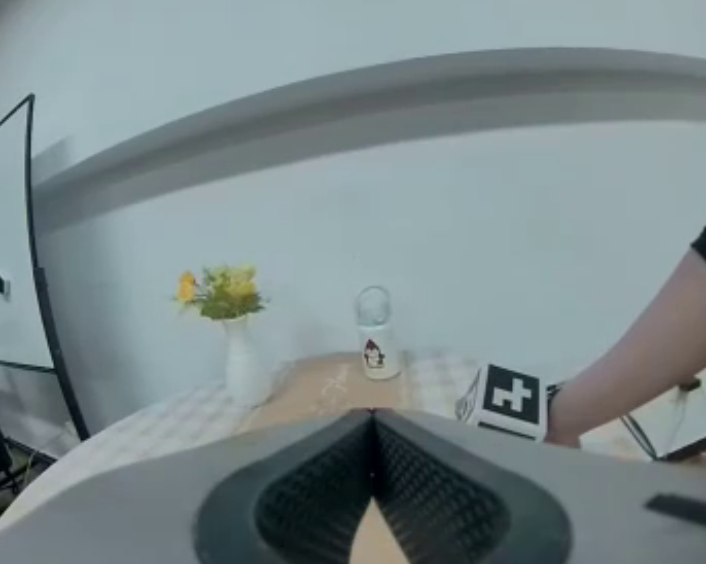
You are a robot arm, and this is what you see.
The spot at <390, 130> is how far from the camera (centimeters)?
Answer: Maybe 79.3 cm.
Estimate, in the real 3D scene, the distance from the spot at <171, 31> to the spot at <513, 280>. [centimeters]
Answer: Close to 125.6 cm.
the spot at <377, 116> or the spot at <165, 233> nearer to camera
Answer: The spot at <377, 116> is in front.
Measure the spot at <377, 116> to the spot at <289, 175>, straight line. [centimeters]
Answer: The distance is about 30.8 cm.
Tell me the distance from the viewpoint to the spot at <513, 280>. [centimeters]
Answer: Close to 80.9 cm.
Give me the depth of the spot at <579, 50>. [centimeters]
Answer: 54.6 cm, roughly.
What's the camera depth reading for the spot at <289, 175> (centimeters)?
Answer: Depth: 86.3 cm.
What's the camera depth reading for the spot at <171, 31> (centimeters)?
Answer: Looks like 68.9 cm.
